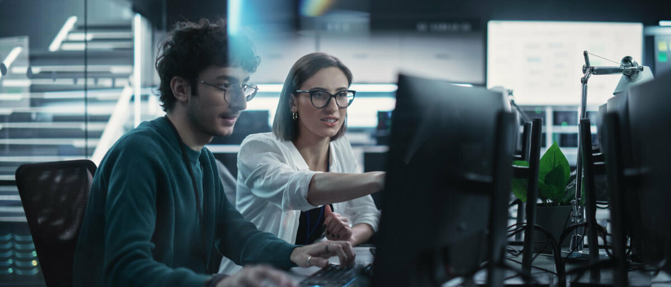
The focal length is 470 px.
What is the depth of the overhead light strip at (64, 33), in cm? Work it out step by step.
Edge pixels: (75, 15), (51, 51)
Actual size ~ 32.6 cm
Apparent size = sqrt((75 - 51)**2 + (51 - 15)**2) = 43 px
Depth = focal length * actual size / apparent size = 470 * 32.6 / 43 = 356.3 cm
